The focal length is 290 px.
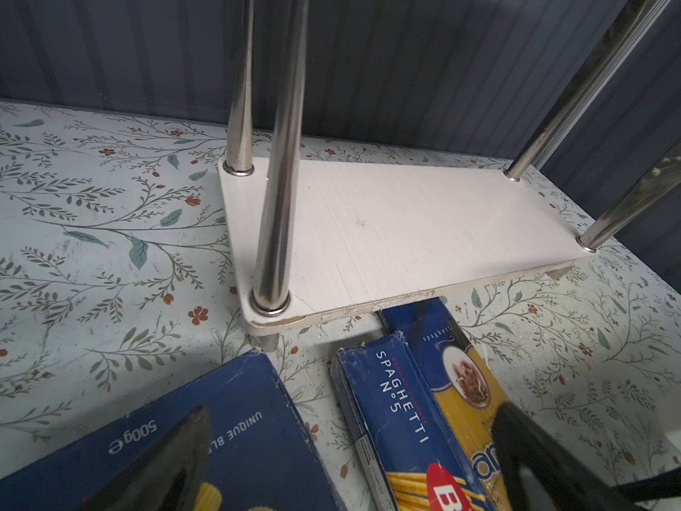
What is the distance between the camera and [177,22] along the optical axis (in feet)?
1.34

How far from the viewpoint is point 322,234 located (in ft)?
0.91

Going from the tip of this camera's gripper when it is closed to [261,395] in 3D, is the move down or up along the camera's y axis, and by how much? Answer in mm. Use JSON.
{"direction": "down", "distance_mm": 23}

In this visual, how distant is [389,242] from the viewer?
0.969 ft

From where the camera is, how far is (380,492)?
0.19 metres

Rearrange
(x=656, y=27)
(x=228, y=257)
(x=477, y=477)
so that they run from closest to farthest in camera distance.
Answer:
(x=477, y=477), (x=228, y=257), (x=656, y=27)

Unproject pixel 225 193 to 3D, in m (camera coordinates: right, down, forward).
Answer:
(-0.109, -0.055, 0.279)

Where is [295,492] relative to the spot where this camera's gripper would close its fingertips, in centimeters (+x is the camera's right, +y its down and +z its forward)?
(-2.5, 5.8, 4.7)

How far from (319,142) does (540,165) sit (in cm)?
68.5

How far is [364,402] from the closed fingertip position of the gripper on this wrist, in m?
0.13

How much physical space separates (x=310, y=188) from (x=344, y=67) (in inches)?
12.20

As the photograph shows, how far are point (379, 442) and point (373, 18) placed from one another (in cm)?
55.7

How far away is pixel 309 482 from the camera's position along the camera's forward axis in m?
0.14

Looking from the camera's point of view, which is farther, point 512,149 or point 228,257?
point 512,149

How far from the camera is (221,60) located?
1.485ft

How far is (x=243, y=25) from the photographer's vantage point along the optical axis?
229 millimetres

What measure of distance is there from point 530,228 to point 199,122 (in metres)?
0.53

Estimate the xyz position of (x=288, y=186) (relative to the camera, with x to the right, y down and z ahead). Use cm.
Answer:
(-2.5, -3.1, 13.9)

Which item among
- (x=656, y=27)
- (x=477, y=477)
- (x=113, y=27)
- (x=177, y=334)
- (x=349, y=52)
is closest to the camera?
(x=477, y=477)

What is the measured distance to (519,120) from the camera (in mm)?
713

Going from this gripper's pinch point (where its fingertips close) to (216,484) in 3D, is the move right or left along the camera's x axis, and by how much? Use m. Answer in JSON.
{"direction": "left", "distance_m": 0.062}

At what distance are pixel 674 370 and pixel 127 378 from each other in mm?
646

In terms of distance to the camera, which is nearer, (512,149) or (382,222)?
(382,222)

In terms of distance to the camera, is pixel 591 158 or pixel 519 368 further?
pixel 591 158

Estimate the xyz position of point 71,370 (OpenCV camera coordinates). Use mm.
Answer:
(-193, 77, 214)

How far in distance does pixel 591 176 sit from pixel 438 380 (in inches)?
30.22

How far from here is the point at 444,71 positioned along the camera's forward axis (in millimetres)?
566
